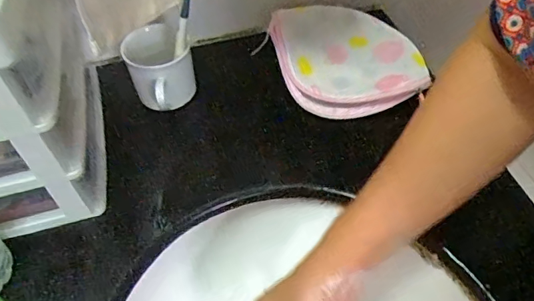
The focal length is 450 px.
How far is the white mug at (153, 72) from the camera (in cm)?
53.2
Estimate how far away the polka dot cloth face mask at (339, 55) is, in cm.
56.3
